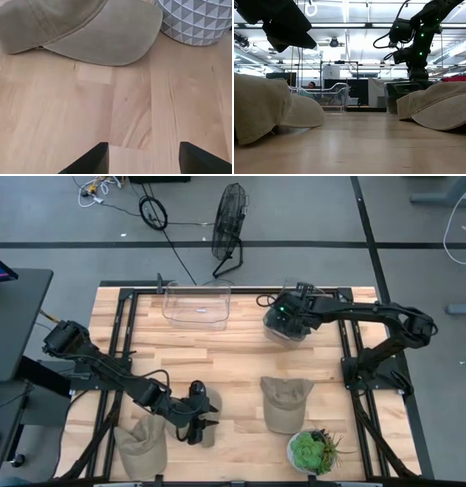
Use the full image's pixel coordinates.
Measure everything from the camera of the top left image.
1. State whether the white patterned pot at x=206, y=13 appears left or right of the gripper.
right
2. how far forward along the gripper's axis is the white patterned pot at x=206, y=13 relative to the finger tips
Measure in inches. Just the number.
8.9
